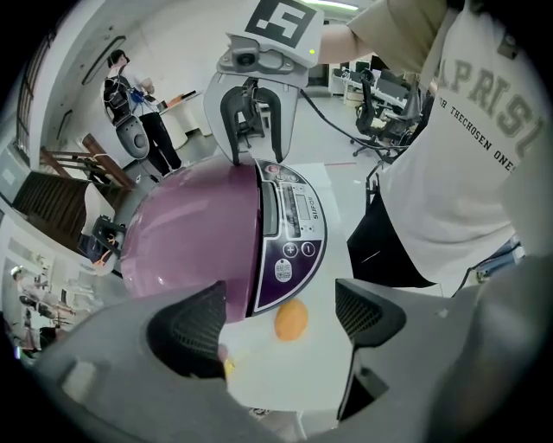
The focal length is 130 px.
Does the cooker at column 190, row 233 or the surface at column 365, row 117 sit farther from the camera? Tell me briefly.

The surface at column 365, row 117 is further away.

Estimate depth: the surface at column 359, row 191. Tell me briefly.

It's roughly 133.7 cm from the lens.

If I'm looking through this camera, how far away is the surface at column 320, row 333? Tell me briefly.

Maybe 23.8 cm.

